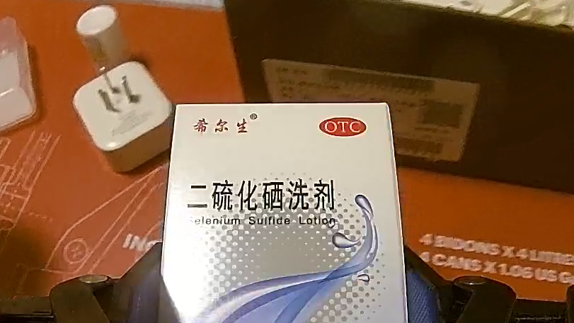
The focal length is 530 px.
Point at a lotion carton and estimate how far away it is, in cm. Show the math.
Location: (283, 247)
Edge pixels: (162, 245), (404, 259)
Apparent size = √((404 - 162)² + (259 - 245)²) = 242 px
Real size ≈ 5.7 cm
Distance from the camera = focal length × real size / apparent size = 530 × 5.7 / 242 = 12.5 cm
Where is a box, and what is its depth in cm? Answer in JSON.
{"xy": [482, 92], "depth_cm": 22.9}
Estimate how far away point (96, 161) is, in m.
0.314
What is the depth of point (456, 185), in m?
0.285
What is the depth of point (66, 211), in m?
0.294
